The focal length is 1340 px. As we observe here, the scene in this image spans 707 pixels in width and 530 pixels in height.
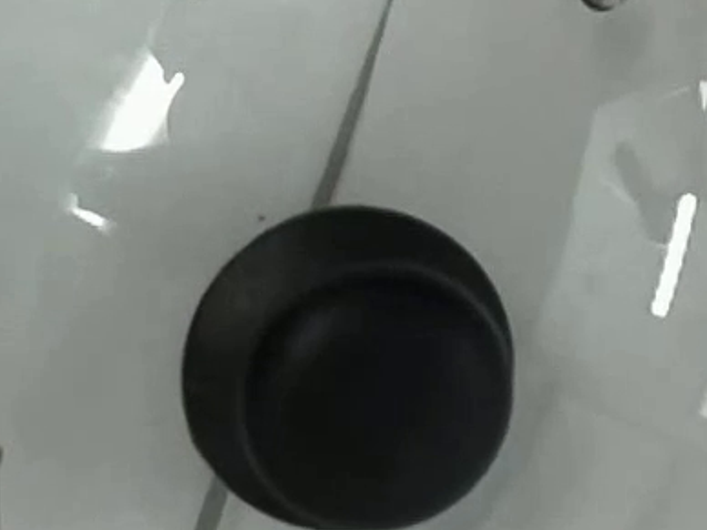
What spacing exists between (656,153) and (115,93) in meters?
0.112

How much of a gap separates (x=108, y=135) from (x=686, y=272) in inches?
4.87

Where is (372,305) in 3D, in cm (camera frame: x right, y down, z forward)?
(0.3, 0.7, 24.2)

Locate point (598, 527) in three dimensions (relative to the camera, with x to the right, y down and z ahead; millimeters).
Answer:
(52, 57, 301)

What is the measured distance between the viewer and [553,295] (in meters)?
0.291

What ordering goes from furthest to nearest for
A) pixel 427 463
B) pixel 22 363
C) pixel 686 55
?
1. pixel 686 55
2. pixel 22 363
3. pixel 427 463

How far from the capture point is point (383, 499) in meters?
0.247

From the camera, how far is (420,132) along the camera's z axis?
0.280 meters

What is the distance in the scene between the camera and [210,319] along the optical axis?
25.2 centimetres

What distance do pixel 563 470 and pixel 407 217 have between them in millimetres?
71

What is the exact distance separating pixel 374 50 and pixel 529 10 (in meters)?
0.032

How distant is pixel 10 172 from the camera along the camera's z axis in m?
0.264

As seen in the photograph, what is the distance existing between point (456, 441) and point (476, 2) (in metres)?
0.090

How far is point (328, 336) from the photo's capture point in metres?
0.240

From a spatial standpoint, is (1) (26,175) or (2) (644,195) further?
(2) (644,195)

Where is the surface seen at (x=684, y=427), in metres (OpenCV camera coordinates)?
(0.069, 0.035, 0.301)

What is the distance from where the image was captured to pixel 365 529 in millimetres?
250

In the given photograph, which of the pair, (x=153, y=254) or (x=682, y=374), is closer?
(x=153, y=254)

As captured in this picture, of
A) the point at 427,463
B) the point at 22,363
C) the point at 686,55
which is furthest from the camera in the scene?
the point at 686,55

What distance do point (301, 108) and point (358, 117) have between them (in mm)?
12

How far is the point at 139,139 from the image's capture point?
26.9cm

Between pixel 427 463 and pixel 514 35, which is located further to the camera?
pixel 514 35

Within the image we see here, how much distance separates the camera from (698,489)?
304 mm
